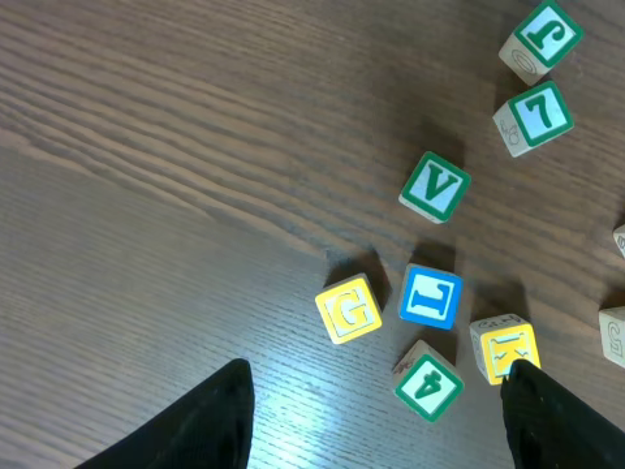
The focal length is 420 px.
To line the gripper up with the blue block at (431, 292), it needs to move 0.032 metres to the right.
Measured against the claw, the yellow block at (348, 306) lies left.
The distance between the lens and the yellow block at (348, 306) is 0.237 metres.
